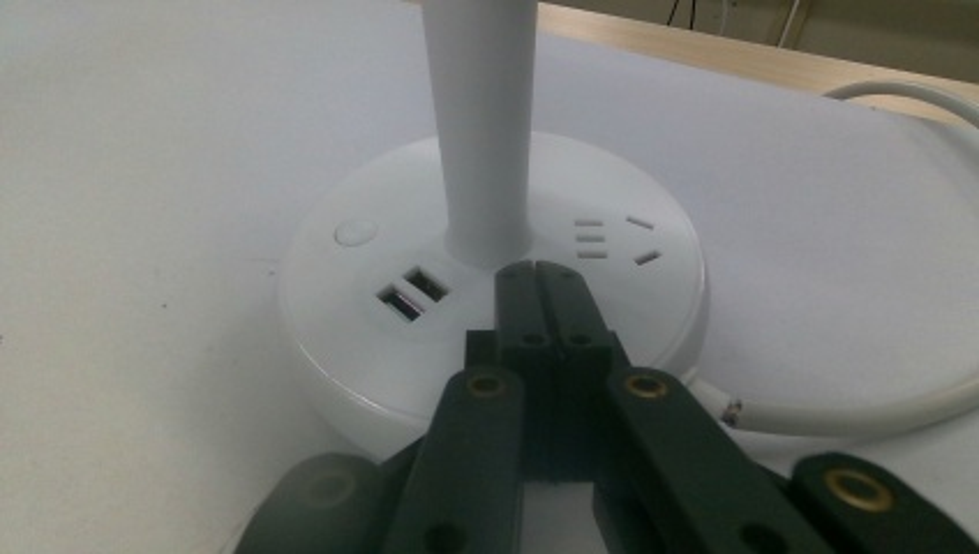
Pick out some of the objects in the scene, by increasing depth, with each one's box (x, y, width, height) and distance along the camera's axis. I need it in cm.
1. white power cable: [683, 81, 296, 355], 12.5 cm
2. white desk lamp: [282, 0, 425, 457], 12.7 cm

